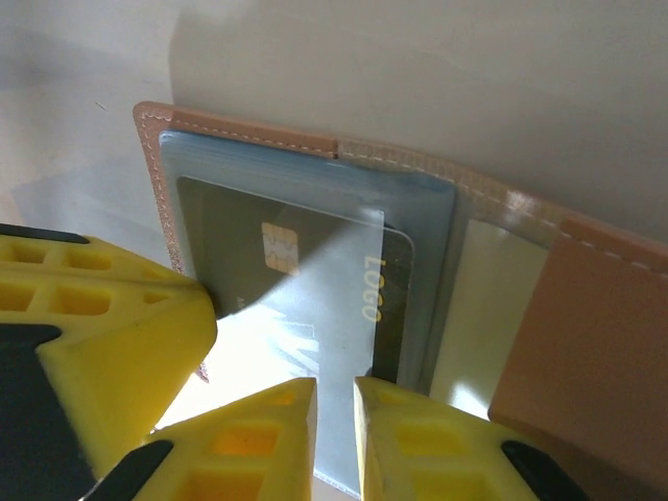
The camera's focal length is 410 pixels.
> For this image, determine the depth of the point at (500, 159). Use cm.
Around 6.6 centimetres
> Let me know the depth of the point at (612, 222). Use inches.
Around 2.4 inches
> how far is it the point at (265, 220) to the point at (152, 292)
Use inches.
Around 1.3 inches
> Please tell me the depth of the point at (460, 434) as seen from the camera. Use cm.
Around 6.7 centimetres
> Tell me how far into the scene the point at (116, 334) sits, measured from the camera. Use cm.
Around 7.7 centimetres
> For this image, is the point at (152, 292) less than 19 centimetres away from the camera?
Yes
